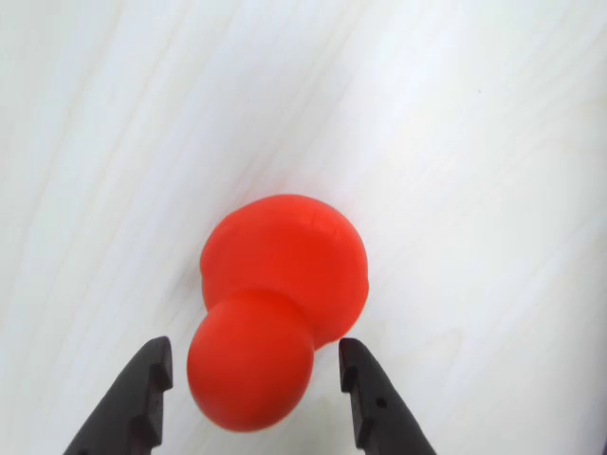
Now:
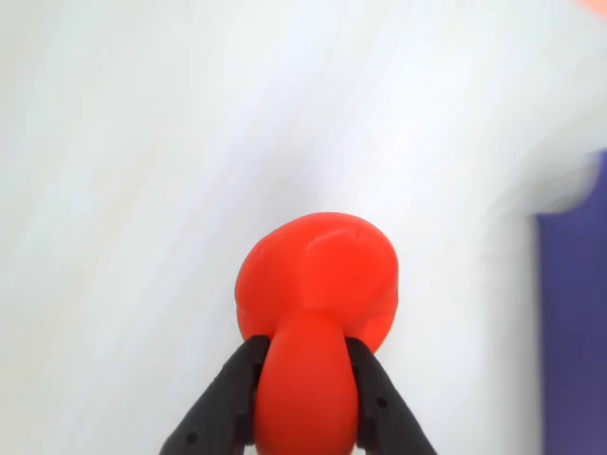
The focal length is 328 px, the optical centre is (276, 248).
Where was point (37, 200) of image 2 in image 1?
out of view
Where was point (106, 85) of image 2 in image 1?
out of view
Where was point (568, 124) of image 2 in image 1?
out of view
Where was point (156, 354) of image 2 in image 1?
[96, 253]
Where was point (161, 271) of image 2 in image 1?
[86, 139]
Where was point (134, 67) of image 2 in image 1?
out of view
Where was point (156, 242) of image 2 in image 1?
[72, 95]
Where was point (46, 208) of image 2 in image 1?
out of view
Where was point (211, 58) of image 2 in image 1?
out of view
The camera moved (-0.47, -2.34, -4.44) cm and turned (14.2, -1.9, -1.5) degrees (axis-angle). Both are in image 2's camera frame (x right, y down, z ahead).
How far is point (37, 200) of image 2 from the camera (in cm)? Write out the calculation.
Same point in image 1: out of view, so can't triangulate
Estimated depth: about 19.3 cm
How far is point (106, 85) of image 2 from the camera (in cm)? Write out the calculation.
Same point in image 1: out of view, so can't triangulate
Estimated depth: about 19.6 cm
